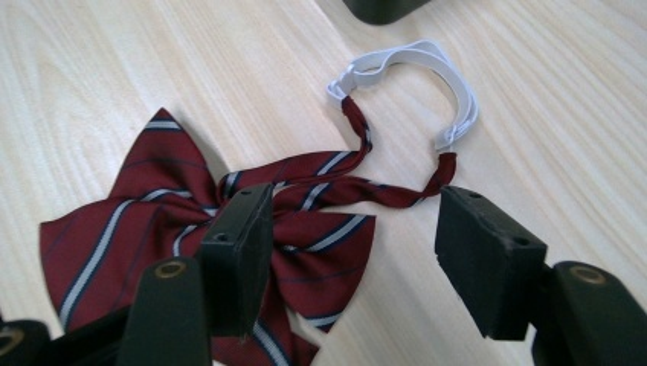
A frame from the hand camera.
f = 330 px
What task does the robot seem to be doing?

It seems to be reaching down to pick up a striped bow tie from the table.

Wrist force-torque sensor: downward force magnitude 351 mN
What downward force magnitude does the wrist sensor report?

351 mN

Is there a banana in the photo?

No, there is no banana in the photo.

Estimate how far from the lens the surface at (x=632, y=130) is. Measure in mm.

170 millimeters or so.

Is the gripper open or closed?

The gripper is open, with a gap between its two jaws.

